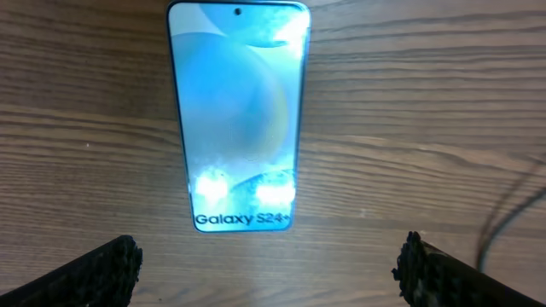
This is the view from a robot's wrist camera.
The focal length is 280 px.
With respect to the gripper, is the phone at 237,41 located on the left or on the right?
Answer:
left
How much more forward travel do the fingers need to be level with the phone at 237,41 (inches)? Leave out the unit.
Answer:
3.5
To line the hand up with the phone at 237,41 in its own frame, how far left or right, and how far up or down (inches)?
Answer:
0.7 to the left, 2.4 up
